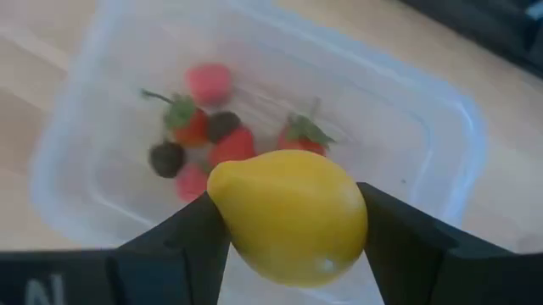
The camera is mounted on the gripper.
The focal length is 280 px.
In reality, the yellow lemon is 0.04m wide.
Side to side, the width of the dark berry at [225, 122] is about 0.02m.
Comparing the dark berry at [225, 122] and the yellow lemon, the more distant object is the dark berry.
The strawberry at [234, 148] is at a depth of 0.17m.
